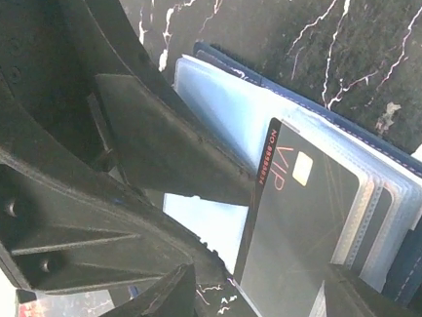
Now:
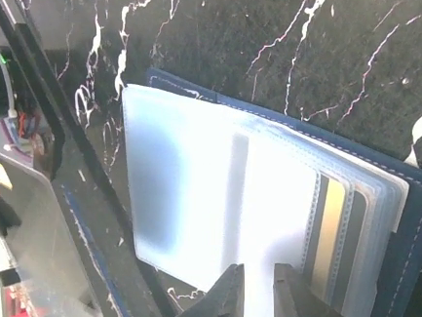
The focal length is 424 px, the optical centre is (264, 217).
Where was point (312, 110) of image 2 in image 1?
[351, 80]
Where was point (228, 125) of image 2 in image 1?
[270, 98]
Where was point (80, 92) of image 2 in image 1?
hidden
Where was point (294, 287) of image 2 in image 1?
moved
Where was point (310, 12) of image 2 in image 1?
out of view
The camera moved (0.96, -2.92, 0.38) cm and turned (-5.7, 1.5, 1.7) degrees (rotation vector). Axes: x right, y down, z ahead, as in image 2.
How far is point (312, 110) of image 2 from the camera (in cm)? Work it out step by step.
In image 1: (351, 80)
Lens distortion: small
With the camera's turn undone = (351, 80) rotated by (5.7, -1.5, -1.7) degrees = (338, 30)
Parallax in y = 30 - 110 = -80 px
Pixels from centre = 30 - 217 = -187 px
Depth = (focal length × move down - pixels from centre × move ahead) / parallax = (424 × (-2.92) - (-187) × 0.38) / (-80) = (-1238.08 - (-71.06)) / (-80) = -1167.02 / (-80) = 14.6 cm
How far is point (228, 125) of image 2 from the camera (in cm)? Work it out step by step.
In image 1: (270, 98)
Lens distortion: small
With the camera's turn undone = (270, 98) rotated by (5.7, -1.5, -1.7) degrees = (255, 51)
Parallax in y = 51 - 125 = -74 px
Pixels from centre = 51 - 217 = -166 px
Depth = (focal length × move down - pixels from centre × move ahead) / parallax = (424 × (-2.92) - (-166) × 0.38) / (-74) = (-1238.08 - (-63.08)) / (-74) = -1175 / (-74) = 15.9 cm
